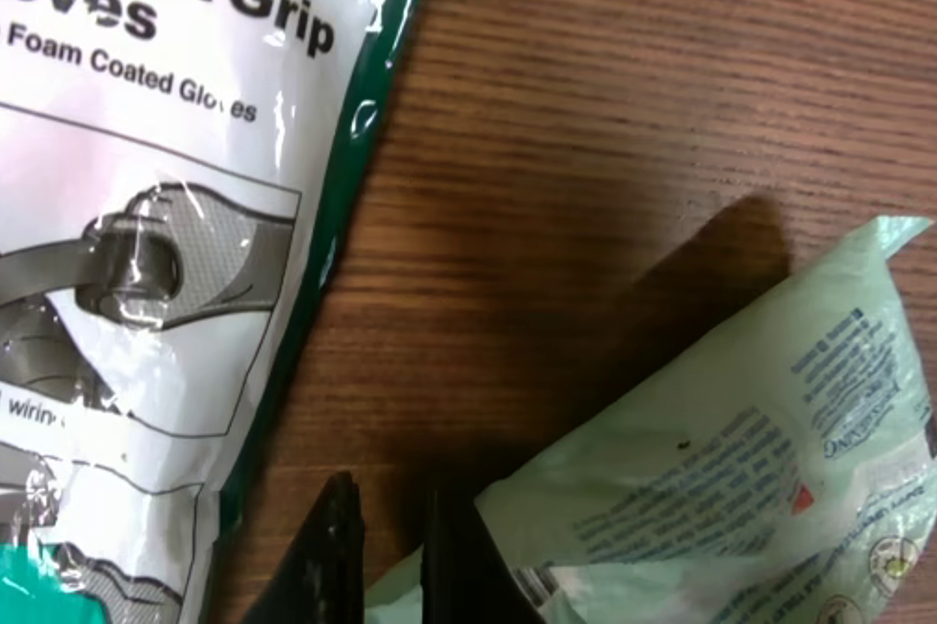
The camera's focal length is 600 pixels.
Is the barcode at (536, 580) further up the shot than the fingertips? No.
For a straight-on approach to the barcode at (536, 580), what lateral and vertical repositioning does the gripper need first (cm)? 2.5 cm to the right, 1.8 cm down.
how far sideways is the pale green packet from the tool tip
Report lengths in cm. 5.9 cm to the right.
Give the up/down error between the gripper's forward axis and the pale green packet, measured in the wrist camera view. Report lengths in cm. 0.7 cm down.
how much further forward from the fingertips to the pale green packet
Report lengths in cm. 0.7 cm.
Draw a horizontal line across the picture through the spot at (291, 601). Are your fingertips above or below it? Above.
